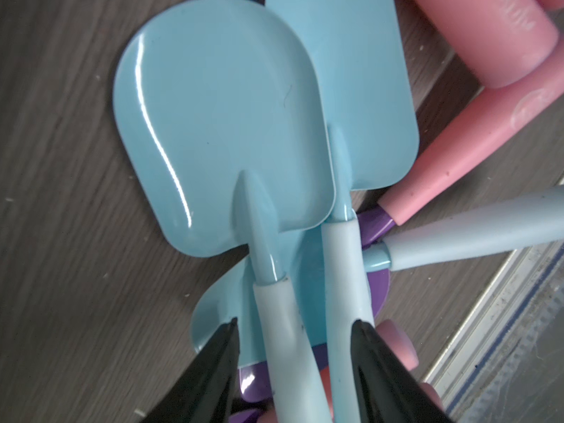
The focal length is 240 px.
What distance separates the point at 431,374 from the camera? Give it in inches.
Its depth is about 7.9 in.
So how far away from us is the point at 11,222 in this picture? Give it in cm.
I'd say 8.6 cm.
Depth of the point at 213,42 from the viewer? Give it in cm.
Roughly 8.3 cm from the viewpoint.
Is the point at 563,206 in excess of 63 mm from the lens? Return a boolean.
True
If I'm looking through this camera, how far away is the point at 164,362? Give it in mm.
Depth: 121 mm.
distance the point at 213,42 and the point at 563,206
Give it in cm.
Somewhere around 16.9 cm.
